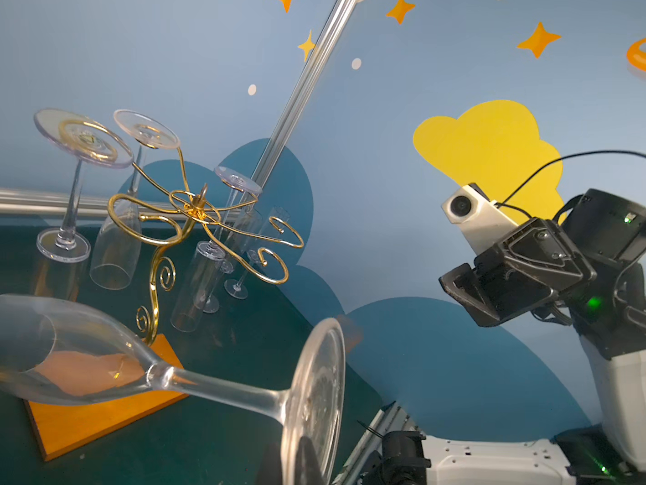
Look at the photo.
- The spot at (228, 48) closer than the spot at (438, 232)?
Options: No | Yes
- Yes
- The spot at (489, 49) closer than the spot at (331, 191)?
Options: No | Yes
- Yes
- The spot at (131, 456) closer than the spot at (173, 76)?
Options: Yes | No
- Yes
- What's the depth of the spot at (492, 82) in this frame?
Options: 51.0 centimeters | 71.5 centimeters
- 71.5 centimeters
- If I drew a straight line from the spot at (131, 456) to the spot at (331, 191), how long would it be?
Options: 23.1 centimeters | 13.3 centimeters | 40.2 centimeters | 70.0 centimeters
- 70.0 centimeters
